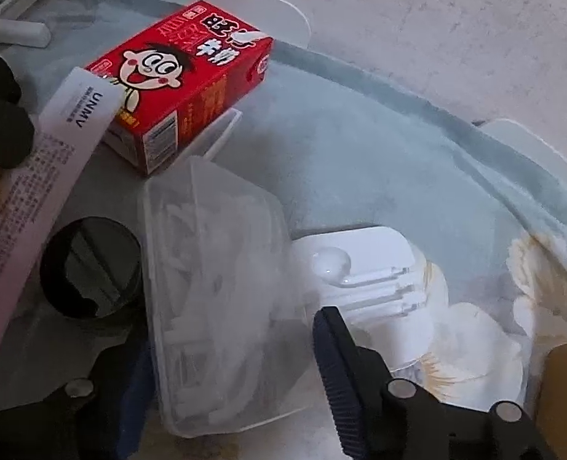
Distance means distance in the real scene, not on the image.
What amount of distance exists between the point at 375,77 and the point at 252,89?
0.214 feet

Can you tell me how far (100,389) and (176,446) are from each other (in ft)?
0.180

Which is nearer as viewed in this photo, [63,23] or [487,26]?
[487,26]

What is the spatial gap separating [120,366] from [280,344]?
55 mm

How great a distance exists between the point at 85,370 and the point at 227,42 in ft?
0.487

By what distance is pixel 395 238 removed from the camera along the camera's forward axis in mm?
151

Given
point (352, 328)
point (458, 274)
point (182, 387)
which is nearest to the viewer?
point (182, 387)

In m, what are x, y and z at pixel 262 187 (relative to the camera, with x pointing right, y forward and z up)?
(-0.009, 0.158, 0.018)

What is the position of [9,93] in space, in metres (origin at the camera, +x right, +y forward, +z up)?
(-0.113, 0.120, 0.058)

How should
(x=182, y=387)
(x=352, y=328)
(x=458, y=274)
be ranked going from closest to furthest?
(x=182, y=387) → (x=352, y=328) → (x=458, y=274)

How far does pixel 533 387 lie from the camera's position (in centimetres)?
14.5

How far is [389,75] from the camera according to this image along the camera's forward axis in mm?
181

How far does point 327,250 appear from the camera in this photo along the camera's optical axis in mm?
142

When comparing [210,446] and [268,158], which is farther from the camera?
[268,158]

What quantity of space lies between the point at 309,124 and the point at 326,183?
0.034m

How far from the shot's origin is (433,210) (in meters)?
0.173

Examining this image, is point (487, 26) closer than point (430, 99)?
Yes

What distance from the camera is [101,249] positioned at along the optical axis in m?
0.107

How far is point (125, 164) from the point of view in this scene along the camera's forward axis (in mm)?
150

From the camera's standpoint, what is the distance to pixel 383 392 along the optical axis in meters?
0.080

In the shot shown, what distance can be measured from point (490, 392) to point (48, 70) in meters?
0.273

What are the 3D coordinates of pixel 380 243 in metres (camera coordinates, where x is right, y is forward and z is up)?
(0.039, 0.148, -0.005)

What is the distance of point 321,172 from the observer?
169mm
